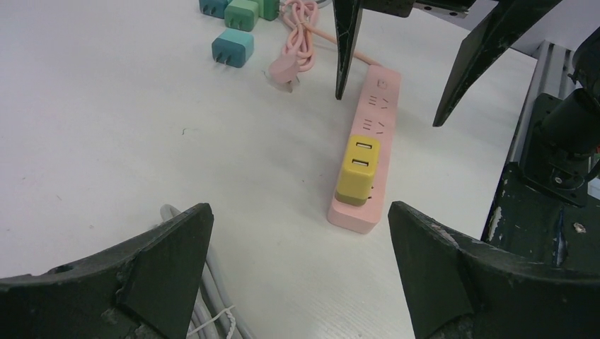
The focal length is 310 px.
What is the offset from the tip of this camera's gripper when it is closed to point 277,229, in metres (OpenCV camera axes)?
(-0.023, 0.034, 0.119)

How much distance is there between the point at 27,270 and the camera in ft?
0.730

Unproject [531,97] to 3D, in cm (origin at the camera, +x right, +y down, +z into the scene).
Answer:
(33.9, -10.9, 45.4)

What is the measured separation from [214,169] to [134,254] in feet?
0.717

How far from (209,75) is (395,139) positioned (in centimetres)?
24.1

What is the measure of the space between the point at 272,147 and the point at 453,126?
23.4 centimetres

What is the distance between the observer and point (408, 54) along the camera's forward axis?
1.560ft

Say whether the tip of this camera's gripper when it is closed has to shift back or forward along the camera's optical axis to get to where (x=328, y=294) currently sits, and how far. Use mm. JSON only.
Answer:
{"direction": "forward", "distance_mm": 92}

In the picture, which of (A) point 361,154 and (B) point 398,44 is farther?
(B) point 398,44

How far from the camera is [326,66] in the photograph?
0.426 m

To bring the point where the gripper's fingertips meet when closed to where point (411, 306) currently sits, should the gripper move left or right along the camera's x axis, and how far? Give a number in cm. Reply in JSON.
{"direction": "right", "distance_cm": 4.4}

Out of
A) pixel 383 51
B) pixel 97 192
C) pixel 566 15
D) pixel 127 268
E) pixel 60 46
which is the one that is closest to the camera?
pixel 127 268

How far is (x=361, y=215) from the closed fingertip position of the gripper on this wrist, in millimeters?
121

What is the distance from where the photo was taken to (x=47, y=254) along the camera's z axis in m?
0.231

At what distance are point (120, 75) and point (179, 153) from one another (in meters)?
0.146

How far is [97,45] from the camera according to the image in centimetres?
38.9

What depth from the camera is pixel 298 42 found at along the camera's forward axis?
1.389 feet

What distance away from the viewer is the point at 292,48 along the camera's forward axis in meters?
0.414

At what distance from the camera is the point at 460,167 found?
34.5 cm

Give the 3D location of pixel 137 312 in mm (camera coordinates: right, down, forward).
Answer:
(-45, 38, 81)

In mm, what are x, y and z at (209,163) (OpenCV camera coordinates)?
(-95, -7, 302)

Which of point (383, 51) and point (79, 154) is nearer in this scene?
point (79, 154)

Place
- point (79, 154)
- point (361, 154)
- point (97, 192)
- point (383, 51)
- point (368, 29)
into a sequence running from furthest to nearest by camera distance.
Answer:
1. point (368, 29)
2. point (383, 51)
3. point (79, 154)
4. point (97, 192)
5. point (361, 154)

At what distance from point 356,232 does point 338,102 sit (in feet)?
0.585

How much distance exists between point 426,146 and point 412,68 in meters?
0.157

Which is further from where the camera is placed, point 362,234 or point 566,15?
point 566,15

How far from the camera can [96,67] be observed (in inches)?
14.33
